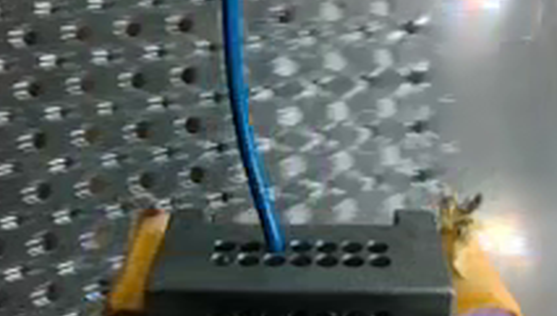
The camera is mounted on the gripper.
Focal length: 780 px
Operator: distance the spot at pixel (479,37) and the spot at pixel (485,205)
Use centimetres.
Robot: About 6.8 cm.
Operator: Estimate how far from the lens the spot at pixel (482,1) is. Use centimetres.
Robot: 32.0 cm, roughly.
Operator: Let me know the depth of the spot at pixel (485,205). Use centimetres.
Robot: Roughly 31.7 cm.
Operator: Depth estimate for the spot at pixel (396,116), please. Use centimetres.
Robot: Estimated at 31.8 cm.
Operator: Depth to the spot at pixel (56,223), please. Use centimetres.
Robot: Close to 31.2 cm.
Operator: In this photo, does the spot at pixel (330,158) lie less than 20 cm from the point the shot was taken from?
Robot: No
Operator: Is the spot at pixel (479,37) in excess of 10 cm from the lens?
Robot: Yes
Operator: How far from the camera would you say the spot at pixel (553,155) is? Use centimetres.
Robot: About 31.8 cm from the camera.
